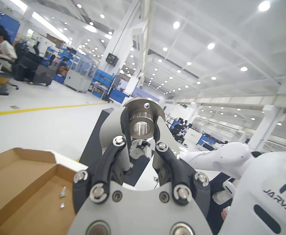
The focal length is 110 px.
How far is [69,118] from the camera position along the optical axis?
268.3 cm

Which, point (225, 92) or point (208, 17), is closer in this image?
point (208, 17)

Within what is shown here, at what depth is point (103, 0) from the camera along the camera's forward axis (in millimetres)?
4669

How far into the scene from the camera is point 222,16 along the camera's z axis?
3560 mm

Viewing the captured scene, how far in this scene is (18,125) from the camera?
1.543 meters

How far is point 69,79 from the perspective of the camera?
543.4 centimetres

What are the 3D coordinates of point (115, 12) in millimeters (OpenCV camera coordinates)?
(-1354, -5111, 5130)

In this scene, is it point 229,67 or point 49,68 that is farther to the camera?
point 229,67

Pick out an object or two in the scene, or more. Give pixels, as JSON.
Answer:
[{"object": "flanged metal hub", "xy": [144, 103]}]

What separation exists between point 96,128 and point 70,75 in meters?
5.701

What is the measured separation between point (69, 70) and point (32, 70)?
2354 mm

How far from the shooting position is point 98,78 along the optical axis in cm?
583.8

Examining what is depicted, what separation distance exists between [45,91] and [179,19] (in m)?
5.782

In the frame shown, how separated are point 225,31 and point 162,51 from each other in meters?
3.462

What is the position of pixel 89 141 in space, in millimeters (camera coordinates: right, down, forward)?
(-612, 273, 1245)

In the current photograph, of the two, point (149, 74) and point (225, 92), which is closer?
point (225, 92)

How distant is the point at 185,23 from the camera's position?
4509mm

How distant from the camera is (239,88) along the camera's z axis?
5.920 m
